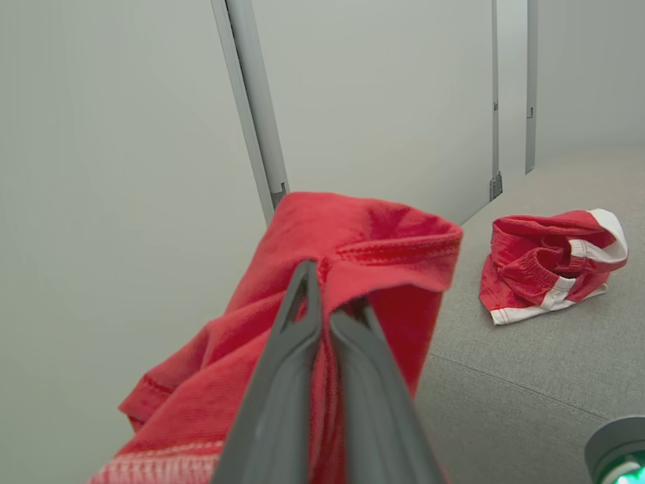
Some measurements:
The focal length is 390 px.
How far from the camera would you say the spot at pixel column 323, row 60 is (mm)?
752 millimeters from the camera.
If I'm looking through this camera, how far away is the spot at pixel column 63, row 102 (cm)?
Somewhere near 45.0 centimeters.
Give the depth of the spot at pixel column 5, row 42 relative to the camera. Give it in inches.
About 15.8 inches from the camera.
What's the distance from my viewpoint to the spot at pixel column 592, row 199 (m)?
The spot at pixel column 592, row 199 sits about 0.723 meters away.
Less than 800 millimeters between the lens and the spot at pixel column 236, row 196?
yep
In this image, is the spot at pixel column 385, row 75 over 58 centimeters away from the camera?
yep
